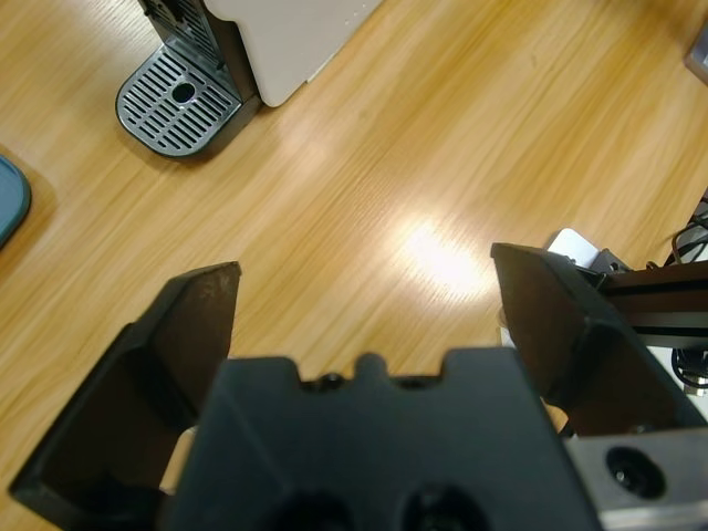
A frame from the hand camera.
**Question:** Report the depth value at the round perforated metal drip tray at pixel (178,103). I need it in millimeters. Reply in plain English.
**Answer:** Along the camera's viewing axis, the round perforated metal drip tray at pixel (178,103) is 265 millimeters out.

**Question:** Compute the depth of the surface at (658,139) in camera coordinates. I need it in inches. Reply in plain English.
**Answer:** The range from the camera to the surface at (658,139) is 13.3 inches.

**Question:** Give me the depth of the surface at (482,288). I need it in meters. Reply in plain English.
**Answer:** The z-distance from the camera to the surface at (482,288) is 0.306 meters.

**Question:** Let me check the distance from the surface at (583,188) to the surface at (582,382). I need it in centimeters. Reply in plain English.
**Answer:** A straight line from the surface at (583,188) to the surface at (582,382) would be 31.8 centimeters long.

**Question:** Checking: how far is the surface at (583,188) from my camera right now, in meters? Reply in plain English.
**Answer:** The surface at (583,188) appears at a camera distance of 0.324 meters.

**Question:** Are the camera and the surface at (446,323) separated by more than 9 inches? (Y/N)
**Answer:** Y

